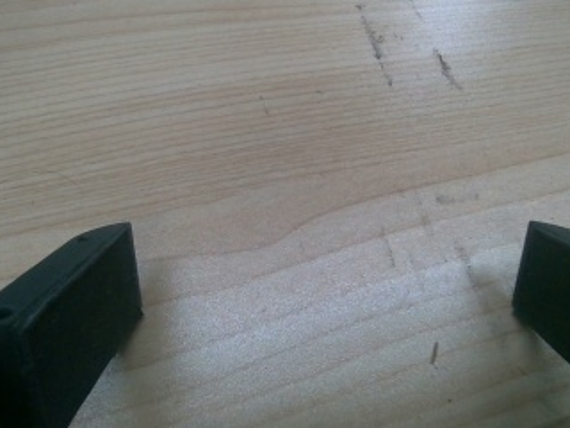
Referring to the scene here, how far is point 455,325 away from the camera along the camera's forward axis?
9.5 centimetres

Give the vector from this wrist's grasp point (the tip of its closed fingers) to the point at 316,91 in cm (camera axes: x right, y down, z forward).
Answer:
(0.1, -4.8, 1.6)

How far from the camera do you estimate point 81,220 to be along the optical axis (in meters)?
0.109

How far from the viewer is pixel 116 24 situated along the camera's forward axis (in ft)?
0.476

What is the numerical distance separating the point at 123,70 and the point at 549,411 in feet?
0.517

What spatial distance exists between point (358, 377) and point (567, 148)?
0.095 meters

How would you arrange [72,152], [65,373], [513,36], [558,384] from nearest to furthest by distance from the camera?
[65,373] < [558,384] < [72,152] < [513,36]

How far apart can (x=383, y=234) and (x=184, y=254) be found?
0.180ft

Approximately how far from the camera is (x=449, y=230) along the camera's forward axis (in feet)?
0.350

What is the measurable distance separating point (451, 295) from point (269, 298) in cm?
4.7

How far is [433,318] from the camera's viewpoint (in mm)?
96

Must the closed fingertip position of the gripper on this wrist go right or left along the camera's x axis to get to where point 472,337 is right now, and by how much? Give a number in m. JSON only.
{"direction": "right", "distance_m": 0.036}

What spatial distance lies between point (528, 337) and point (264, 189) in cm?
7.8

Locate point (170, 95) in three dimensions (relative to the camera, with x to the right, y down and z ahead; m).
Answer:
(-0.038, -0.040, 0.129)

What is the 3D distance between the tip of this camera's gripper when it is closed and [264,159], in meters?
0.029

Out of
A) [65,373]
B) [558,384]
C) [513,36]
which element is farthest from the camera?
[513,36]

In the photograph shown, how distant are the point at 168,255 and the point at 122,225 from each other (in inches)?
0.98

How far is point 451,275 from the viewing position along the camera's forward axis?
101mm

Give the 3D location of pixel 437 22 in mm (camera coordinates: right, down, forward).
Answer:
(57, -72, 144)

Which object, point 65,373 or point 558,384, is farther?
point 558,384

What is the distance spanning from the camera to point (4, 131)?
123 mm

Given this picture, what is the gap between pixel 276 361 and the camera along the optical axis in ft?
0.303

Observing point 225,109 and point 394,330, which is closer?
point 394,330

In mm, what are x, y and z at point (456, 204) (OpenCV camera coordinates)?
(49, -3, 110)

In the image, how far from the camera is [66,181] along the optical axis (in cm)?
11.5

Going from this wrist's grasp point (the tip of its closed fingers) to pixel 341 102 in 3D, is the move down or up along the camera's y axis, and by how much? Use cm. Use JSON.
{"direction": "up", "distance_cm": 4.4}

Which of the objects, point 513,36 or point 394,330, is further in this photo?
point 513,36
